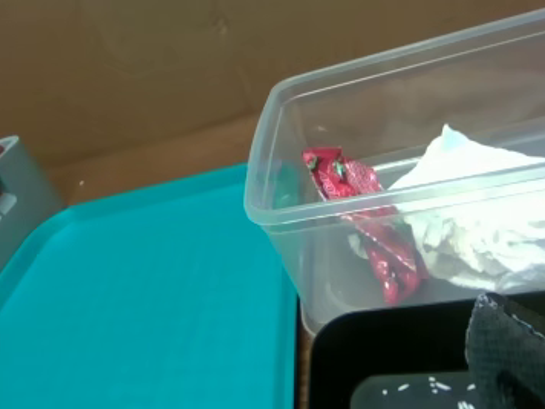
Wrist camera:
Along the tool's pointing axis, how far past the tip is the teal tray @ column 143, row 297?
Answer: 0.242 metres.
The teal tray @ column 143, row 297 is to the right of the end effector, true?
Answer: No.
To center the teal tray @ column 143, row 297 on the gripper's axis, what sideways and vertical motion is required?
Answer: 0.071 metres to the left, 0.218 metres down.
